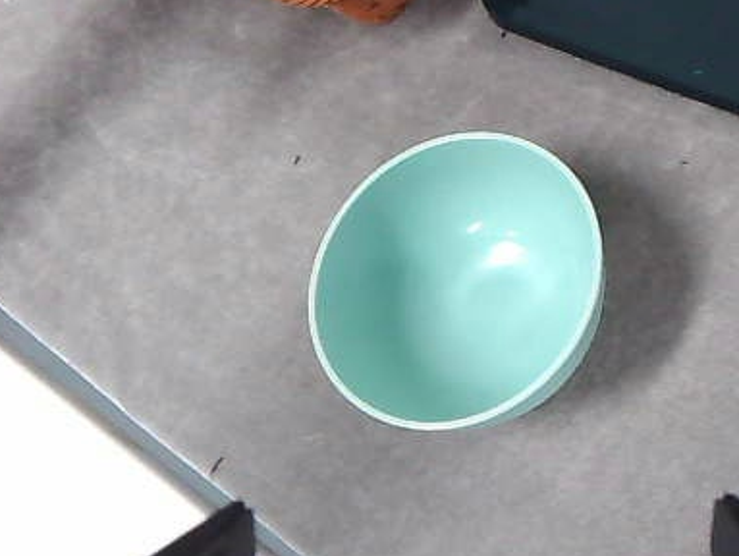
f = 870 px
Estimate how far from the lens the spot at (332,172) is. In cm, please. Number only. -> 44.6
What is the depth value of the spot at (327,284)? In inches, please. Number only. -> 14.6
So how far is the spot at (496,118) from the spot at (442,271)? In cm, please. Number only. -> 8.1
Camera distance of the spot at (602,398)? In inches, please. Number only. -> 13.2
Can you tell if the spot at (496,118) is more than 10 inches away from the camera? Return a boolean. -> True
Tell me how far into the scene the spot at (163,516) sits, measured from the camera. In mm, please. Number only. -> 416
